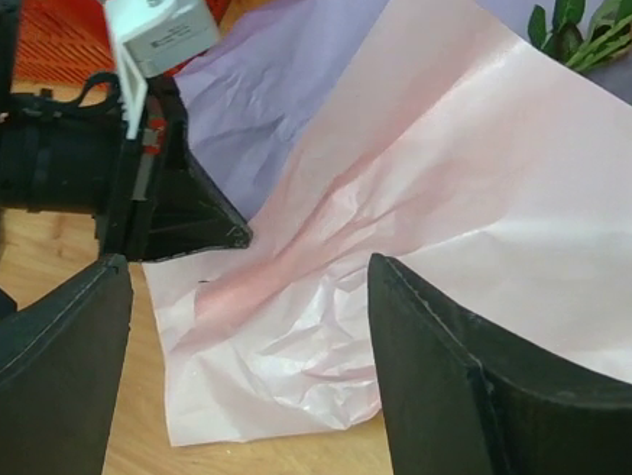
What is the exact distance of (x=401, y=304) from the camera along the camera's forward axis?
0.116 meters

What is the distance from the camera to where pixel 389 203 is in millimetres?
408

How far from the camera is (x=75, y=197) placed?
0.310m

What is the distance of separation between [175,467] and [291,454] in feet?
0.295

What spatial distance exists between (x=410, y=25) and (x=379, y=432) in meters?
0.249

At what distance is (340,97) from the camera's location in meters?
0.379

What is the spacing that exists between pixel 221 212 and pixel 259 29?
0.185 meters

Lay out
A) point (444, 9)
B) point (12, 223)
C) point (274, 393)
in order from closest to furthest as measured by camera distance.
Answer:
point (444, 9) → point (274, 393) → point (12, 223)

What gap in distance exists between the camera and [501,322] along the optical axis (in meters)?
0.352

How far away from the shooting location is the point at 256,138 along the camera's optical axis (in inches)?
18.56

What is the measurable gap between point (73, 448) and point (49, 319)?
2.2 centimetres

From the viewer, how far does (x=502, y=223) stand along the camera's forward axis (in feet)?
1.131

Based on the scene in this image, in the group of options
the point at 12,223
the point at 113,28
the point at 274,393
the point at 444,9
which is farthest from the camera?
the point at 12,223

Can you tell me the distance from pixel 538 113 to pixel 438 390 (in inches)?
11.96

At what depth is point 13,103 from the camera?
0.920 ft

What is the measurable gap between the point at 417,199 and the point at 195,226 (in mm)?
137

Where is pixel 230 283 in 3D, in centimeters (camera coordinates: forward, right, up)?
(46.4, -6.5, -3.4)

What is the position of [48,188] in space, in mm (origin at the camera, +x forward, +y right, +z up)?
(301, -136, 24)

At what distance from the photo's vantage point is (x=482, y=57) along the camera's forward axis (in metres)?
0.387

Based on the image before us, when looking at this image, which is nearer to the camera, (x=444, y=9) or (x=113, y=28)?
(x=113, y=28)

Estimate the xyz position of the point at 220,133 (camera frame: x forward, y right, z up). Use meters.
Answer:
(0.475, -0.075, 0.081)

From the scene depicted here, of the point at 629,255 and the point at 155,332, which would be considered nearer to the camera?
the point at 629,255

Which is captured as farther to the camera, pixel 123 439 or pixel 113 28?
pixel 123 439
